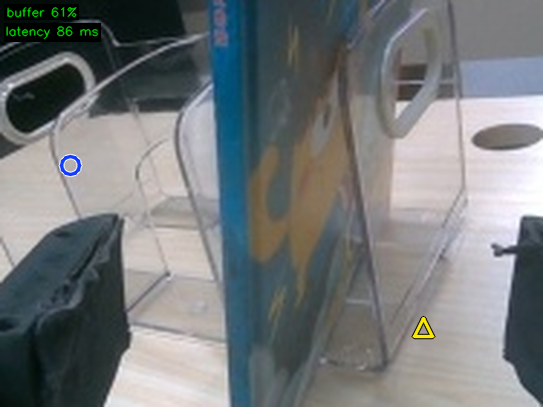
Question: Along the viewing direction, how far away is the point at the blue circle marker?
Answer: It's about 12.3 inches away.

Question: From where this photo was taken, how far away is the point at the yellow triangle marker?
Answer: Roughly 11.7 inches.

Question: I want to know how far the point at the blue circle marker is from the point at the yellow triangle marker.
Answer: Roughly 7.5 inches in a straight line.

